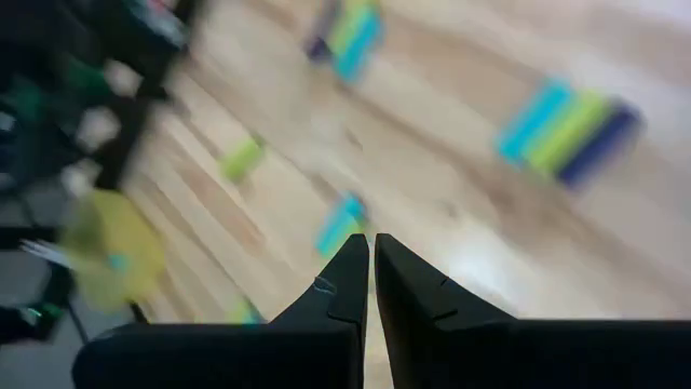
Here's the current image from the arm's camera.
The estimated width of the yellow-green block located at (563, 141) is 2.9 cm.
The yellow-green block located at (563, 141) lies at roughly 29.6 cm from the camera.
